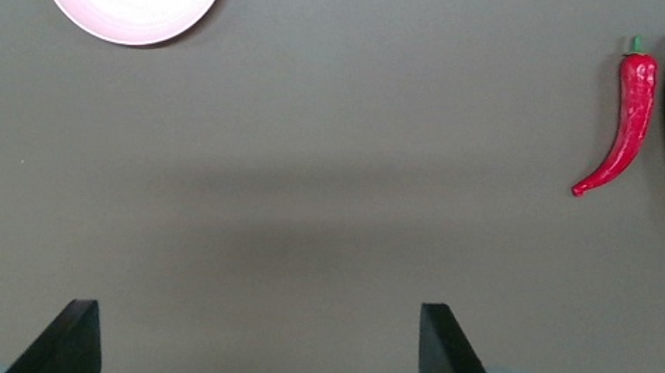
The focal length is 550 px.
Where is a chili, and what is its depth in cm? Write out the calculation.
Pixel: (639, 66)
Edge pixels: (599, 186), (650, 55)
Size in pixels = √((650 − 599)² + (186 − 55)²) = 141 px
Real size ≈ 14.2 cm
Depth = focal length × real size ÷ size in pixels = 550 × 14.2 ÷ 141 = 55.4 cm
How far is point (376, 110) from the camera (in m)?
0.578
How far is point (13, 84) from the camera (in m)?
0.591
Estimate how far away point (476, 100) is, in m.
0.573
